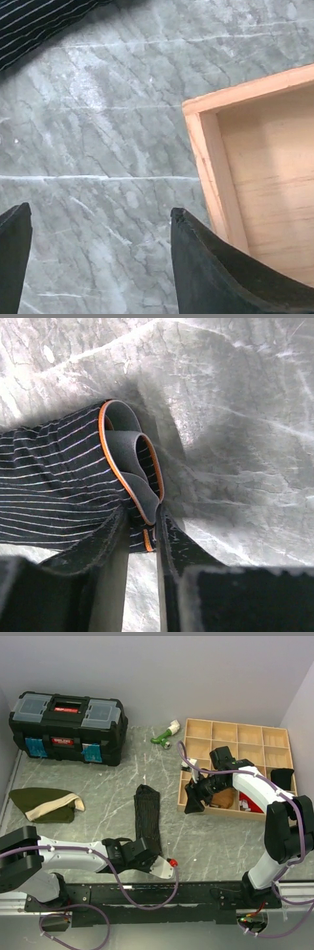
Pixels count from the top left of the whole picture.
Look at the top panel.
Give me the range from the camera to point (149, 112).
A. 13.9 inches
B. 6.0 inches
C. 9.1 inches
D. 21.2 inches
C. 9.1 inches
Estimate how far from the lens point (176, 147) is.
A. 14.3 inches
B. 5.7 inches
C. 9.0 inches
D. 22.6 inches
C. 9.0 inches
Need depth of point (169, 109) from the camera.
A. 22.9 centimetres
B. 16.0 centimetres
A. 22.9 centimetres
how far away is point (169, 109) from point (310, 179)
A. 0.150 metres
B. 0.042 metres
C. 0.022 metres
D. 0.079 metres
D. 0.079 metres
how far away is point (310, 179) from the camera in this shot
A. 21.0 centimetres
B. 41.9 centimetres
A. 21.0 centimetres
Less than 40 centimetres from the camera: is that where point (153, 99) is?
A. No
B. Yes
B. Yes
